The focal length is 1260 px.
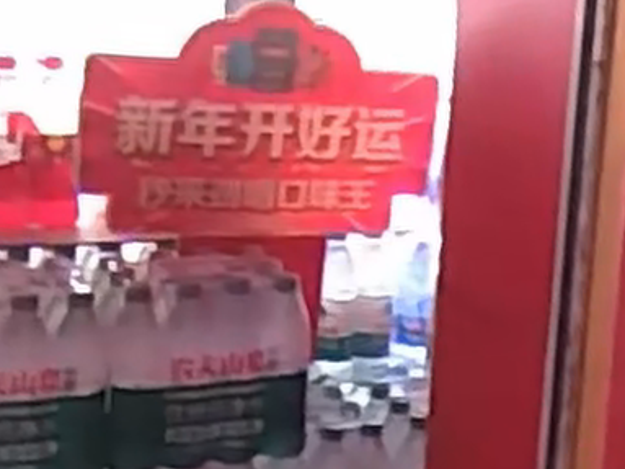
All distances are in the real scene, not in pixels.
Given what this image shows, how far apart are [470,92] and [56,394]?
0.62 metres

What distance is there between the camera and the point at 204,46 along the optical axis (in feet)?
4.74

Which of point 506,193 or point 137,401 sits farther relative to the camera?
point 506,193

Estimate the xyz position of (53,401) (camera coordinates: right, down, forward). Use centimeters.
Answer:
(-27.5, 17.6, 134.4)

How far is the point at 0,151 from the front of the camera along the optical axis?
1492 mm

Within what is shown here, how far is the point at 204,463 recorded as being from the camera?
1448mm

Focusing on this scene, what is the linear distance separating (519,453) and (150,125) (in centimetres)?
63.9

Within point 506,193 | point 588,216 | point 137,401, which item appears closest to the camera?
point 588,216

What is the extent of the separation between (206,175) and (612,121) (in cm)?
50.6

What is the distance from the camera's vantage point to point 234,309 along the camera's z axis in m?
1.41

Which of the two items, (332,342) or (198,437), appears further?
(332,342)

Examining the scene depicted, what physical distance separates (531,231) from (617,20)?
0.41 m

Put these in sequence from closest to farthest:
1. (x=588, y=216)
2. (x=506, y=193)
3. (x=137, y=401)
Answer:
1. (x=588, y=216)
2. (x=137, y=401)
3. (x=506, y=193)

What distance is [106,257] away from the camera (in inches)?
59.84

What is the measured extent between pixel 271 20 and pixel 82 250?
363 mm

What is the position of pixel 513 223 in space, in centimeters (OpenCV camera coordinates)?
(25.0, -1.4, 156.6)

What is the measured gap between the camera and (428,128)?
1.59 meters

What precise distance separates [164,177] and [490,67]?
1.357 feet

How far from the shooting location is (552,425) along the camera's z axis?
136.1 cm

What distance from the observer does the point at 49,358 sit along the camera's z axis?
4.413ft

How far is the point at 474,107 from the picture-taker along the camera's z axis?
1551 mm

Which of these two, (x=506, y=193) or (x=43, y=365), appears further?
(x=506, y=193)

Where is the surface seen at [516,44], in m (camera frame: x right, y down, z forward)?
(0.240, -0.222, 1.471)
